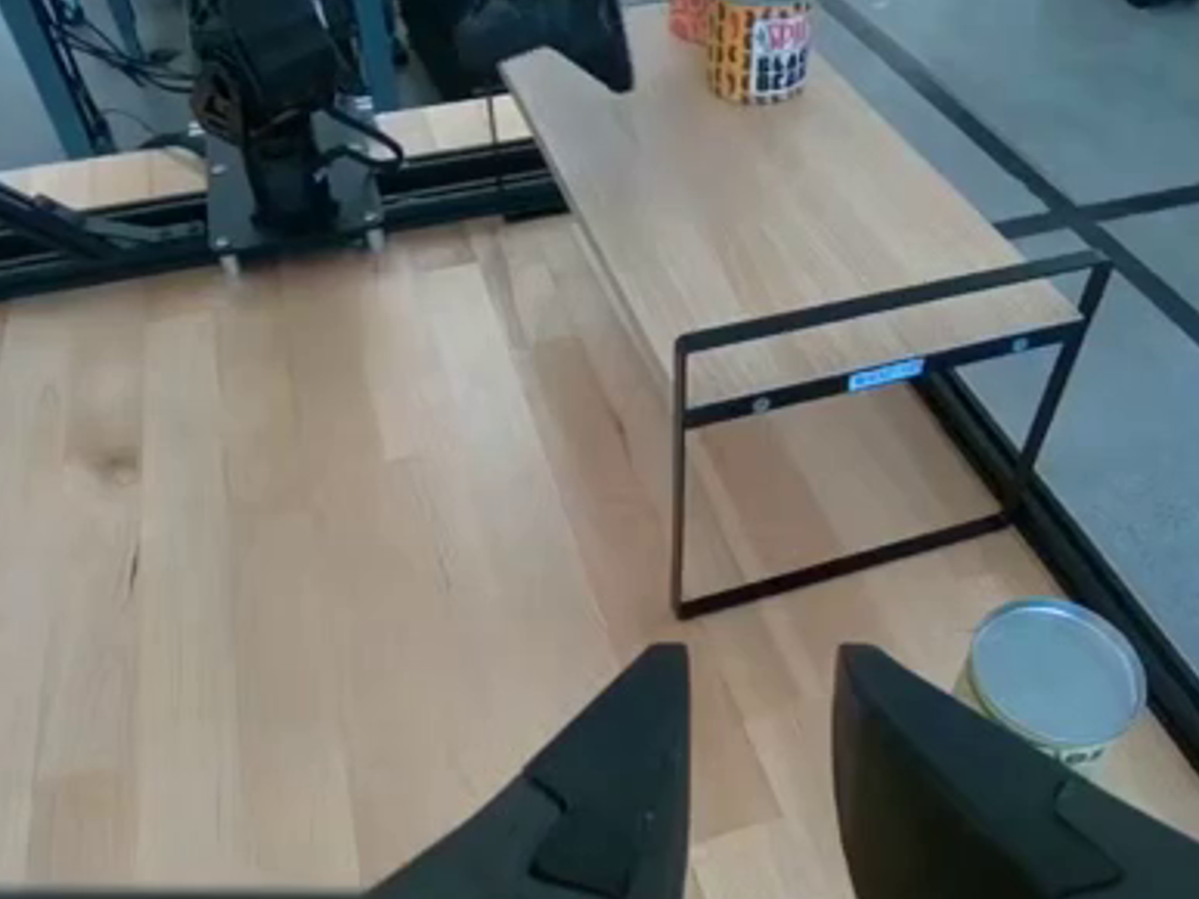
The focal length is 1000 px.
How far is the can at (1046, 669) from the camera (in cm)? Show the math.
Real size: about 6.6 cm
Edges: (981, 627), (1130, 722)
Apparent size = sqrt((1130 - 981)^2 + (722 - 627)^2) = 177 px
Depth = focal length * real size / apparent size = 1000 * 6.6 / 177 = 37.3 cm
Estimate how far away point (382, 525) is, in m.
0.573
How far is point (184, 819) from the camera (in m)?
0.455
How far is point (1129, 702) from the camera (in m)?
0.389
